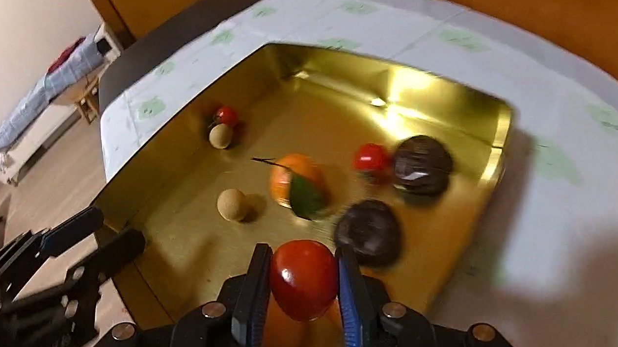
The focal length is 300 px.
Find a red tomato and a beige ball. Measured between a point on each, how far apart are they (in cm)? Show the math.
Red tomato: at (305, 273), depth ≈ 10.3 cm
Beige ball: at (231, 202), depth ≈ 23.5 cm
Gap across the image ≈ 5.9 cm
Depth gap = 23.5 - 10.3 = 13.2 cm
Total distance = √(gap across the image² + depth gap²) = √(5.9² + 13.2²) = 14.5 cm
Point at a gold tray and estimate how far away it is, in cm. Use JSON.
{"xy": [318, 103], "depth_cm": 30.8}
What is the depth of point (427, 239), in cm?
19.5
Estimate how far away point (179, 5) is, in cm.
215.4
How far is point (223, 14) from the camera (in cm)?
58.7
